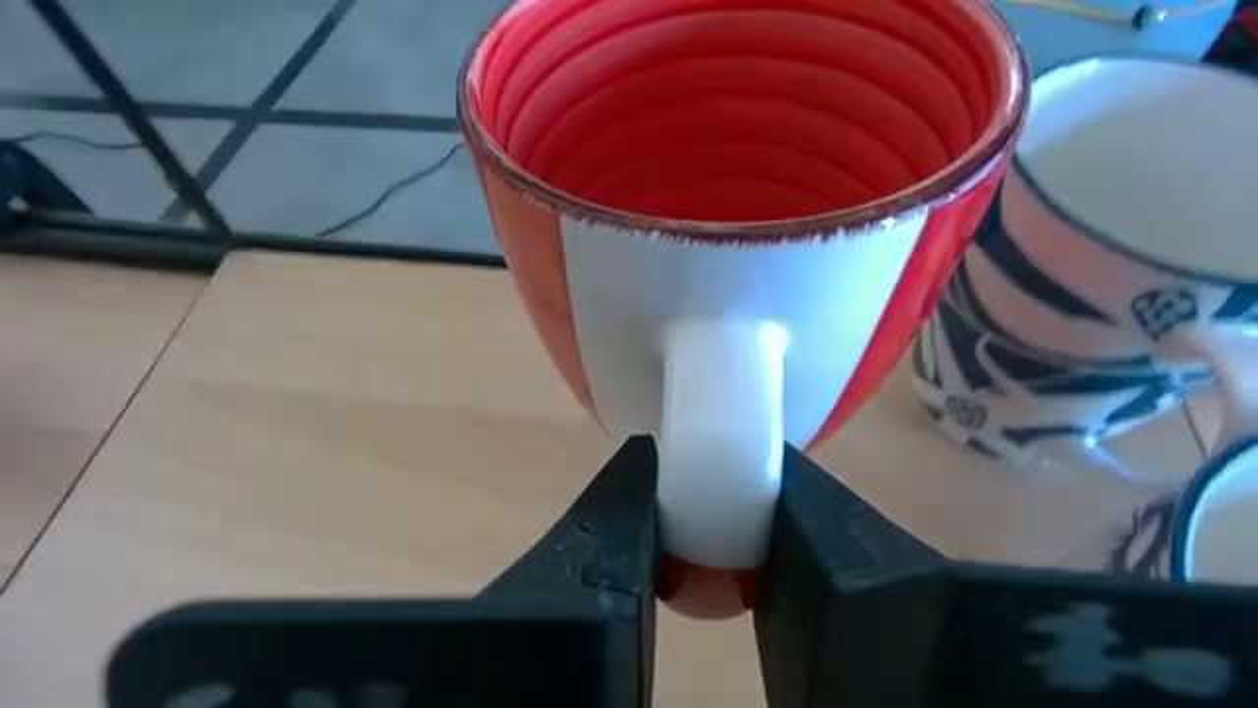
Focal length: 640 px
Determine the vector, in metres, from the camera's origin to the white handle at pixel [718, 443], with components along x right, y down, z forward.
Answer:
(0.011, 0.011, 0.081)
Compute the position of the red mug relative to the camera in metres. Axis convention: x right, y down, z forward.
Answer:
(0.025, -0.046, 0.143)
